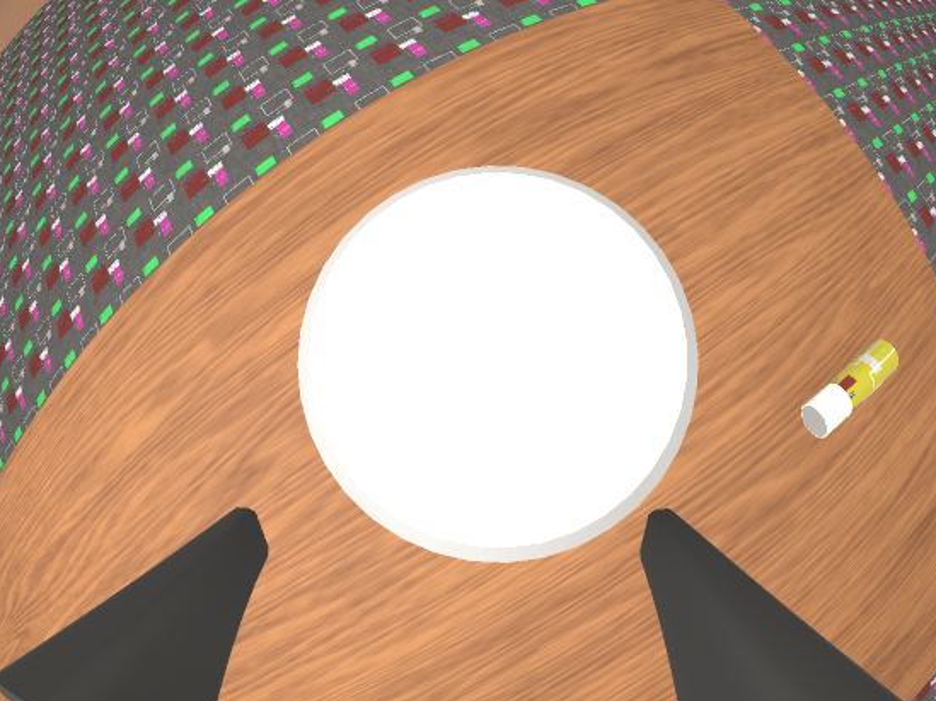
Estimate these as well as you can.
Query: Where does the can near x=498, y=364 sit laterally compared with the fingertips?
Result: right 0.4 in
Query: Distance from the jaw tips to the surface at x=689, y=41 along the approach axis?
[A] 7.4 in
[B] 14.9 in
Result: A
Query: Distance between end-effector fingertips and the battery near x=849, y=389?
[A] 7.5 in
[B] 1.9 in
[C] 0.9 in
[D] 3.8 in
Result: A
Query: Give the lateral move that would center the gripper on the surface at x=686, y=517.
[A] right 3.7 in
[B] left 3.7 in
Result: A
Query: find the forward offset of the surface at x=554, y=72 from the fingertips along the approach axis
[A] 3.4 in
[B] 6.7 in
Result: B
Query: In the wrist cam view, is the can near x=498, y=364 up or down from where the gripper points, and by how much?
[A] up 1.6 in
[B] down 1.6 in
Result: A
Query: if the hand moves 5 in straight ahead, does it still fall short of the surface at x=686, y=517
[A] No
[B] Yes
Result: A
